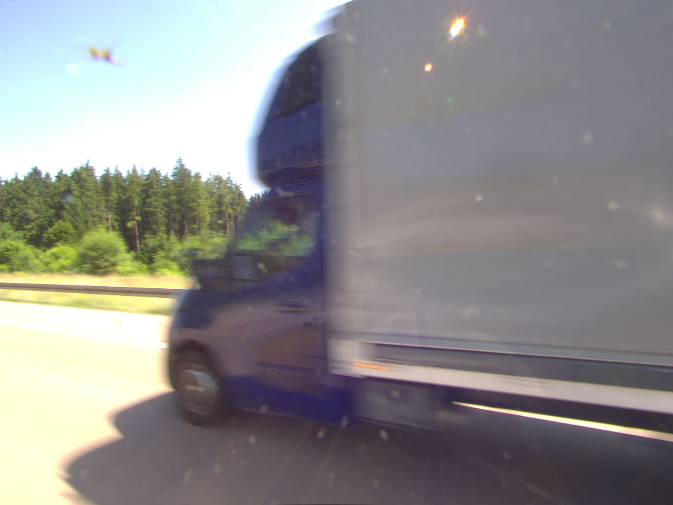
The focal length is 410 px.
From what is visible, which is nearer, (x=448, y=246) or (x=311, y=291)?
(x=448, y=246)

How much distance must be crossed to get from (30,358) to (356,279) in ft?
20.5

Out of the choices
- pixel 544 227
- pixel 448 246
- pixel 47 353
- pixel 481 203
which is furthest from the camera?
pixel 47 353

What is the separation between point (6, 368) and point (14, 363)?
243 mm

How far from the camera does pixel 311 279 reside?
3009 mm

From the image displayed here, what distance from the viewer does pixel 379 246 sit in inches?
177

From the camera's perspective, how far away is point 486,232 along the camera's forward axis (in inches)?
90.0

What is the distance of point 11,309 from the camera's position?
45.0 ft

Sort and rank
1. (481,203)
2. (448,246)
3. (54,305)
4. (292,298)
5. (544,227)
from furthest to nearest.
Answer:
(54,305) > (292,298) > (448,246) > (481,203) > (544,227)

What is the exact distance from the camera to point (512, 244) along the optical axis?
2.22 meters

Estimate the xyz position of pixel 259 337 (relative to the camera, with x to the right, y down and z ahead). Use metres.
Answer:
(-0.63, 0.67, 3.37)

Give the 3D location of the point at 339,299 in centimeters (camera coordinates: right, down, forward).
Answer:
(2, 34, 306)

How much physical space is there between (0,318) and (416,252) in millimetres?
13327

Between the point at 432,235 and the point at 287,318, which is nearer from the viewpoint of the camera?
the point at 432,235

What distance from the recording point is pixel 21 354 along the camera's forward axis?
22.0 feet

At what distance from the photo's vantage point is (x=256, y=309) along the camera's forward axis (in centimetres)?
352

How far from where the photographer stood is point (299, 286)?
9.87 feet

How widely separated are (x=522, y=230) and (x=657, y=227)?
557 millimetres

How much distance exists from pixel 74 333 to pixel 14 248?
7158cm

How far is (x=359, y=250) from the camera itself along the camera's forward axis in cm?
304

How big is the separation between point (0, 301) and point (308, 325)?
19.1 meters

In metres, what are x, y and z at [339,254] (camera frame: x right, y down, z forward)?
(0.02, 0.02, 3.15)
